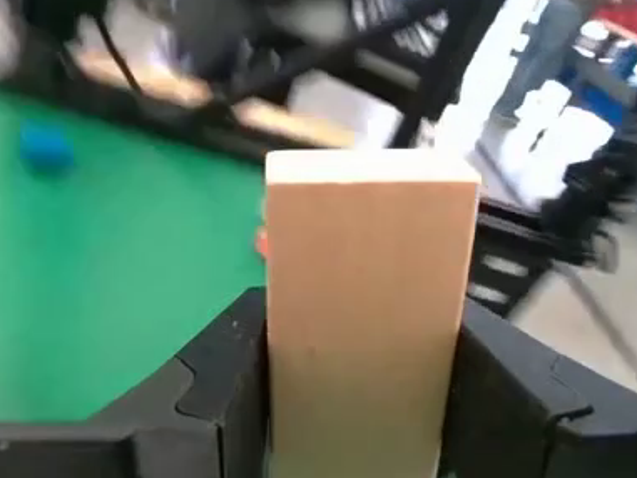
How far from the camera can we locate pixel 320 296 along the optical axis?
81 mm

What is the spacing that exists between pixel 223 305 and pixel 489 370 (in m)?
0.308

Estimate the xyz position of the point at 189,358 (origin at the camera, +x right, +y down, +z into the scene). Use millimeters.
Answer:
(-17, 16, 73)

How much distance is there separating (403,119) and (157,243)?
0.276 metres

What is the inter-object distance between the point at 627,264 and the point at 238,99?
119.49 inches

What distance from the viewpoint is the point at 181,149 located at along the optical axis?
515mm

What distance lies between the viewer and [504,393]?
0.232ft

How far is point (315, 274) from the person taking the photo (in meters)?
0.080

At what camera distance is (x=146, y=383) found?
6.6 centimetres

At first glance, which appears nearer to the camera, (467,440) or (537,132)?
(467,440)

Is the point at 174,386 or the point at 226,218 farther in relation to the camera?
the point at 226,218

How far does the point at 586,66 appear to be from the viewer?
376.1cm

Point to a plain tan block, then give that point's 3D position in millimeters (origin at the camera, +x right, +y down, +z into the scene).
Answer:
[370, 311], at (8, 11, 83)

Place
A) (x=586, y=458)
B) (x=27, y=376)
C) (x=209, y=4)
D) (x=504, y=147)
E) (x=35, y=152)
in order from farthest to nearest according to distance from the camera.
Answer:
(x=504, y=147) > (x=35, y=152) > (x=27, y=376) > (x=209, y=4) > (x=586, y=458)

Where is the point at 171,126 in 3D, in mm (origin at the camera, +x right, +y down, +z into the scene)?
(-141, -108, 510)

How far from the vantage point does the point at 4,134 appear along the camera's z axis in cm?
42.7

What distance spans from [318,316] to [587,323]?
2.505 metres

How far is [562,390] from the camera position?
2.60 inches
